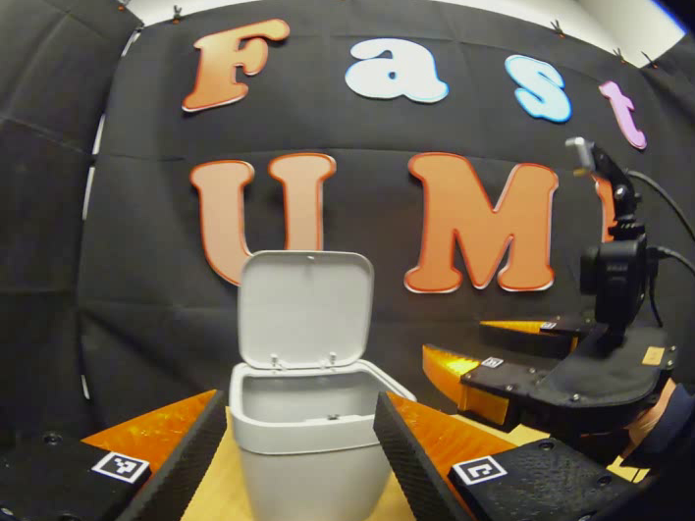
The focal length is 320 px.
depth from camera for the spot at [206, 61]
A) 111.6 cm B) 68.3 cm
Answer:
B
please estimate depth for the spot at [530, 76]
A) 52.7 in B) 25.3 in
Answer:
B
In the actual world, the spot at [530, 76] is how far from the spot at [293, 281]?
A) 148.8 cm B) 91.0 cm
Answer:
B
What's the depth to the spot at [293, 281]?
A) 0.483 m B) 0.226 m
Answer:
A
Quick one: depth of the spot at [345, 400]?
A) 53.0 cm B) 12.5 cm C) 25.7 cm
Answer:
A
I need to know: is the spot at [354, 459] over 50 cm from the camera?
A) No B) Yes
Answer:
A
